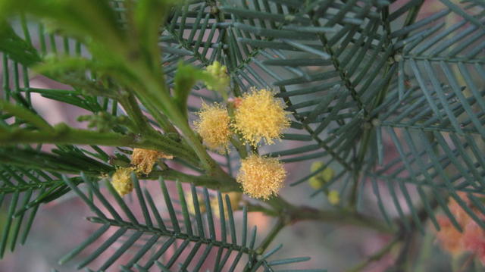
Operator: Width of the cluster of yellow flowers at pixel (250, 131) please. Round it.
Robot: 0.01 meters.
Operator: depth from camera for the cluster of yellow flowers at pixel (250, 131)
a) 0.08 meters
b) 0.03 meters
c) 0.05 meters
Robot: a
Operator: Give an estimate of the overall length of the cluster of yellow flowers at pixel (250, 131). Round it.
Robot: 0.02 meters.
